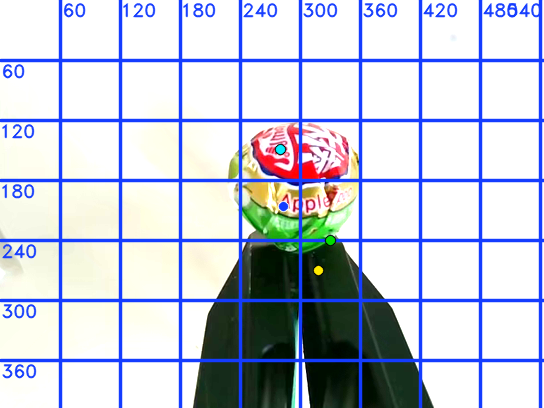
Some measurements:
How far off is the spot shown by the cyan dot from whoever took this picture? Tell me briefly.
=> Around 7.2 centimetres.
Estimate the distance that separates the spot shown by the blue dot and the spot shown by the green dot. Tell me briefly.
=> Best guess: 1.7 centimetres.
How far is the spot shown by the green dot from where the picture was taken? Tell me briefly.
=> It's 7.8 centimetres away.
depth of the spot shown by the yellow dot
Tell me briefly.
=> About 7.1 centimetres from the camera.
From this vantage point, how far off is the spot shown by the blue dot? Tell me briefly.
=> Approximately 6.7 centimetres.
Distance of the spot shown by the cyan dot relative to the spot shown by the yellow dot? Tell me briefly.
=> Around 2.6 centimetres.
